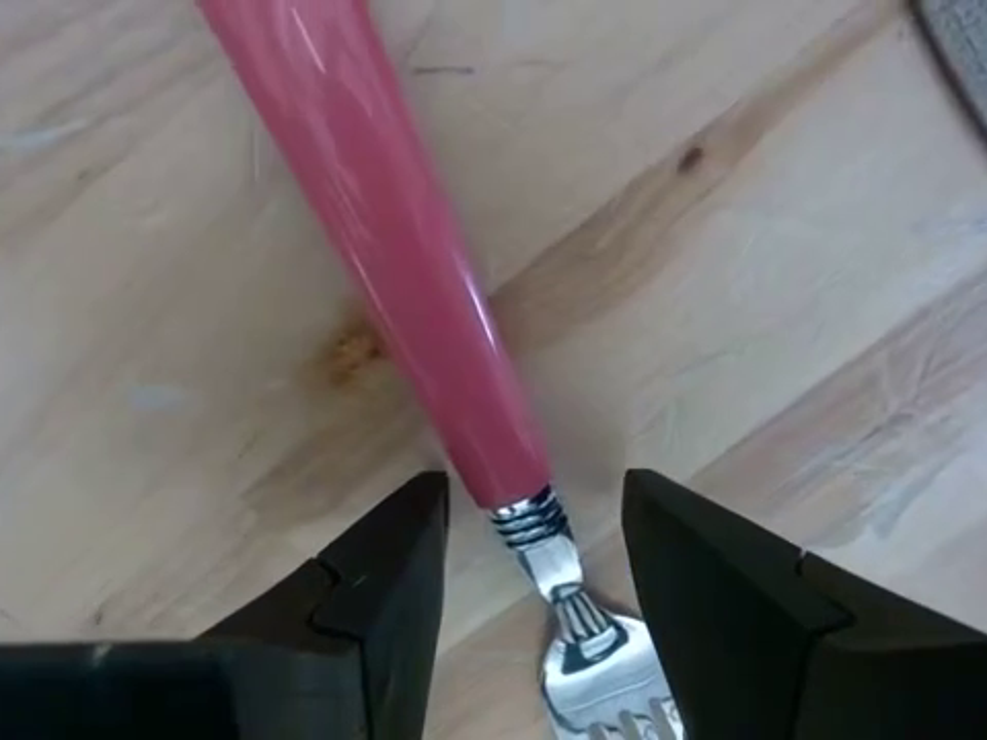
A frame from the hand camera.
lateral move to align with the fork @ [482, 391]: 0.8 centimeters left
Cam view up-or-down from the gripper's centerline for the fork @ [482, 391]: up
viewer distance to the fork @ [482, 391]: 8.6 centimeters
